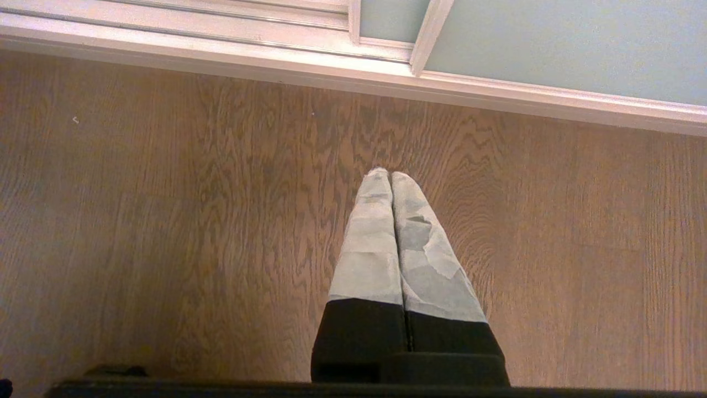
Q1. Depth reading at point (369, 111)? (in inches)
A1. 25.8 inches

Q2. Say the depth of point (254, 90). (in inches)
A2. 25.4 inches

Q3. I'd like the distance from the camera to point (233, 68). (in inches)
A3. 24.7 inches

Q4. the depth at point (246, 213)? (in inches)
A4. 24.7 inches

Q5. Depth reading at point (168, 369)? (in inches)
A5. 23.5 inches

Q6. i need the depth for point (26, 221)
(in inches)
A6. 24.0 inches

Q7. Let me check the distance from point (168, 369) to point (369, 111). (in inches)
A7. 22.5 inches

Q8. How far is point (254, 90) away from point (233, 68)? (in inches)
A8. 2.0 inches

